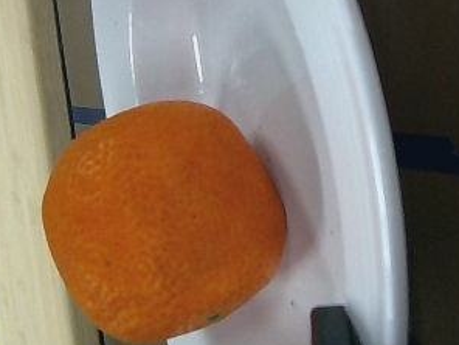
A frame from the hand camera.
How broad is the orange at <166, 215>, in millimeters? 64 millimeters
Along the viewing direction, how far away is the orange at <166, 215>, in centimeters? 19.1 centimeters
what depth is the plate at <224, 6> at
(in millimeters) 230 millimeters
